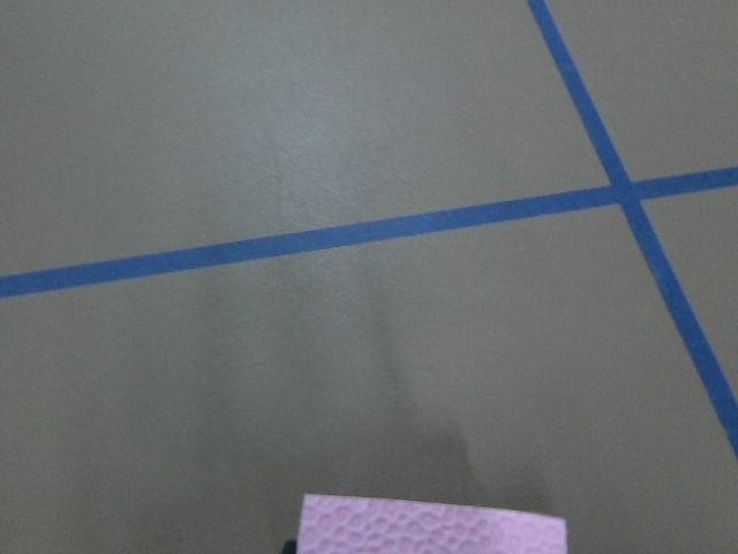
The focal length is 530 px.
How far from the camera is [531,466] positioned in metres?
0.198

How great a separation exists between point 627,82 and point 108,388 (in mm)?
288

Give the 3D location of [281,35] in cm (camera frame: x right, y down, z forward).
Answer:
(-4.8, -13.1, 29.0)

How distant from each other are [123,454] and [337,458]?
3.13 inches

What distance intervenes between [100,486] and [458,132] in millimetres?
217

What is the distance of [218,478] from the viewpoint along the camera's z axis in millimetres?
195

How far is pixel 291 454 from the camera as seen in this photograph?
7.83 inches

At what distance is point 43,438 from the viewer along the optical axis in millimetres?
200

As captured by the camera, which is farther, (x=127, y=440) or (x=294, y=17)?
(x=294, y=17)

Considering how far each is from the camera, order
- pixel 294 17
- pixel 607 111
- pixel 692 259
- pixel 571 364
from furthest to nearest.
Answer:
pixel 294 17 → pixel 607 111 → pixel 692 259 → pixel 571 364

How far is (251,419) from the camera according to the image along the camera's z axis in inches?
8.03

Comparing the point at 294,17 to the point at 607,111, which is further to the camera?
the point at 294,17

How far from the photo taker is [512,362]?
8.45 inches

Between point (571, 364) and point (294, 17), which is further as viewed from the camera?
point (294, 17)

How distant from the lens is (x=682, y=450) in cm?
20.1

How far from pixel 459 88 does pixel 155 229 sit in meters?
0.166

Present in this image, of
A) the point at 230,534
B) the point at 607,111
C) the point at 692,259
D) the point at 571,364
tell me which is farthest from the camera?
the point at 607,111

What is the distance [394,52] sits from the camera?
11.25 inches

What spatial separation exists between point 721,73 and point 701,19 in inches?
1.63

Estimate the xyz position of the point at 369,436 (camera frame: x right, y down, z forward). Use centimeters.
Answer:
(0.0, 6.1, 20.2)

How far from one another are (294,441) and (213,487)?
0.108 ft

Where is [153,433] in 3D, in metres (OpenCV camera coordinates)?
(-0.082, 0.060, 0.201)

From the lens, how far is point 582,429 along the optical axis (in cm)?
20.4
